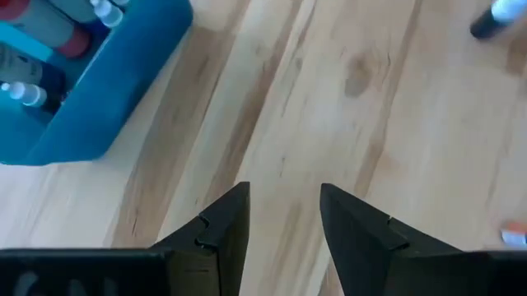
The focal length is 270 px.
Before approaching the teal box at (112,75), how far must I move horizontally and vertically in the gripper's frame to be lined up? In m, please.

0.120 meters to the left, 0.041 meters up.

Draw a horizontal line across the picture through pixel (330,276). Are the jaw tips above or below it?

Above.

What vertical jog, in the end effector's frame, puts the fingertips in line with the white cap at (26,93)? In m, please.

0.027 meters up.

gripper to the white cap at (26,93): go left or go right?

Left.

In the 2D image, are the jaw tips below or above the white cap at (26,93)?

Below.

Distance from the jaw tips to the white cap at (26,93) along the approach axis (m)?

0.109 meters.

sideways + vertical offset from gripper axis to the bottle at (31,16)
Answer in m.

0.183 meters to the left, 0.082 meters up.

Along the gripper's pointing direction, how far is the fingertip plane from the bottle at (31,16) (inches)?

4.7 inches.

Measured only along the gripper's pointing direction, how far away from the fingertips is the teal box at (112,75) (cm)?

9.9 centimeters.

